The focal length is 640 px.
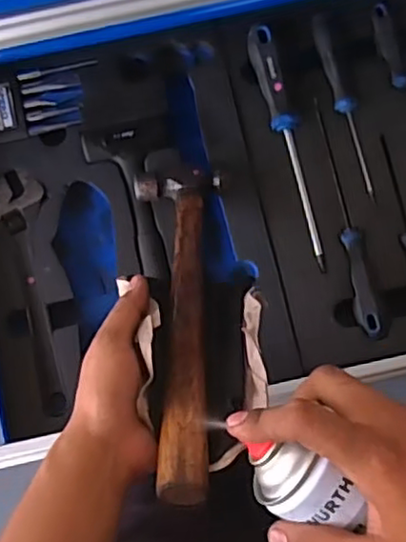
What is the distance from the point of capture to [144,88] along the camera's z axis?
0.65 m

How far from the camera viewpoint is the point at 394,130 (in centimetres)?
66.8

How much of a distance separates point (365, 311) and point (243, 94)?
0.25 meters

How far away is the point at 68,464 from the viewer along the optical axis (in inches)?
15.69

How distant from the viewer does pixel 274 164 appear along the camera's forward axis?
653mm

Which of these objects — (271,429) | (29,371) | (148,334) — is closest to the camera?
(271,429)

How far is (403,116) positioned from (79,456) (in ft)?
1.56

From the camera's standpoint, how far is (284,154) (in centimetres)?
65.6

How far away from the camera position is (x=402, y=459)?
0.31 m

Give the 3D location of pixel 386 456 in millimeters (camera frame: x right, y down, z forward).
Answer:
(86, 88, 312)

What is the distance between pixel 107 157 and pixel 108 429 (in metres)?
0.32

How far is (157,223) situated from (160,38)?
19.6 cm

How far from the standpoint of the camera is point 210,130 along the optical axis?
663 millimetres

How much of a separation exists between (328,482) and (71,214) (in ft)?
1.32

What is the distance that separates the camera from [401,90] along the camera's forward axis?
2.209 ft

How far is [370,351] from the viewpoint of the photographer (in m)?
0.64

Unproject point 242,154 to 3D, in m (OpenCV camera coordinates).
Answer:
(0.039, -0.117, 0.653)

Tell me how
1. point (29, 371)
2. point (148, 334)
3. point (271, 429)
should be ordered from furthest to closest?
1. point (29, 371)
2. point (148, 334)
3. point (271, 429)

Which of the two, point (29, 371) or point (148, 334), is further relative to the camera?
point (29, 371)

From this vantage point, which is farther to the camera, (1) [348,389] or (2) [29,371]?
(2) [29,371]

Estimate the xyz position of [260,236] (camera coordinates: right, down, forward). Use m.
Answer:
(0.056, -0.034, 0.643)

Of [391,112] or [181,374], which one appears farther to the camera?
[391,112]

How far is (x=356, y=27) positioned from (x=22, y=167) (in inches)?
14.69
